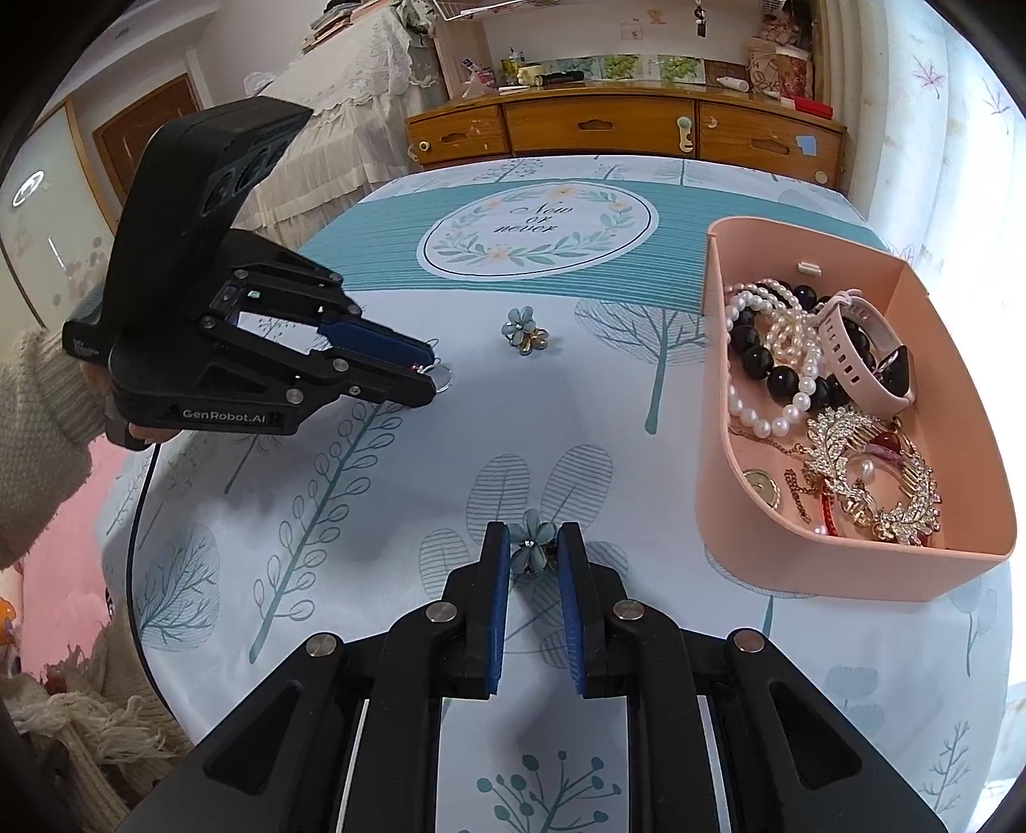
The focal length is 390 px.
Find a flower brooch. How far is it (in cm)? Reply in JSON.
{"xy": [521, 330], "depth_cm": 19.0}
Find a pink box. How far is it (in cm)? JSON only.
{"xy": [767, 548], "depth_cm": 9.0}
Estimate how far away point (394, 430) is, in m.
0.180
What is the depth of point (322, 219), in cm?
118.6
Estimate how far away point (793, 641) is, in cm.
9.6
